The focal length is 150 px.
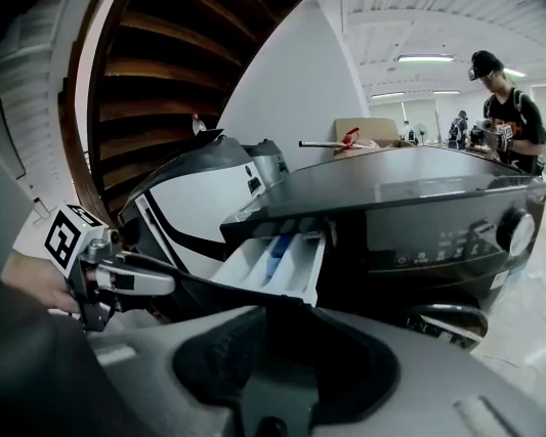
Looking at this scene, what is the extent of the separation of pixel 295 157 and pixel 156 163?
1437mm

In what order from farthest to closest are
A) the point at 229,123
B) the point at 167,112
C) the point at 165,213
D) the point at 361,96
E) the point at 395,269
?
the point at 229,123, the point at 361,96, the point at 167,112, the point at 165,213, the point at 395,269

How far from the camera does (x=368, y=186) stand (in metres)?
0.203

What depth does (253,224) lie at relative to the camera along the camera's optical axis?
24.4 cm

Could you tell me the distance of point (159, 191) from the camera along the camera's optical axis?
48.3cm

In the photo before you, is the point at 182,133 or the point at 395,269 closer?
the point at 395,269

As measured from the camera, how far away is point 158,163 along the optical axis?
53.68 inches

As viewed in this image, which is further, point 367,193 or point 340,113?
point 340,113

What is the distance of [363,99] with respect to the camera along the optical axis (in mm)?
1311

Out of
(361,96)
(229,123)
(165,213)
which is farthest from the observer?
(229,123)

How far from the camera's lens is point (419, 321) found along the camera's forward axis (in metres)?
0.137

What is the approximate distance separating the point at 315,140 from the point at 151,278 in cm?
166.7

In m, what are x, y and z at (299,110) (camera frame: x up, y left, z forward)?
(1.078, -0.242, 1.359)

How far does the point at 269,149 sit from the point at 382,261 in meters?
1.203

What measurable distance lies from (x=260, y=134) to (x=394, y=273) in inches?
69.10

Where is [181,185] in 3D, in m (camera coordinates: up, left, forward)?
(0.110, 0.300, 0.475)

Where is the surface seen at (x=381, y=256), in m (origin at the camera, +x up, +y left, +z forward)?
(-0.047, -0.138, 0.166)

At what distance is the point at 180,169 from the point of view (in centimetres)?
47.2

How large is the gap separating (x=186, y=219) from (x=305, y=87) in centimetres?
157.0

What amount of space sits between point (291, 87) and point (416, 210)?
5.593ft

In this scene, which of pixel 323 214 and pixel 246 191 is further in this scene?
pixel 246 191

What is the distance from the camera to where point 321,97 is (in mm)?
1244

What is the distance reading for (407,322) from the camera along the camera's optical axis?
0.477ft
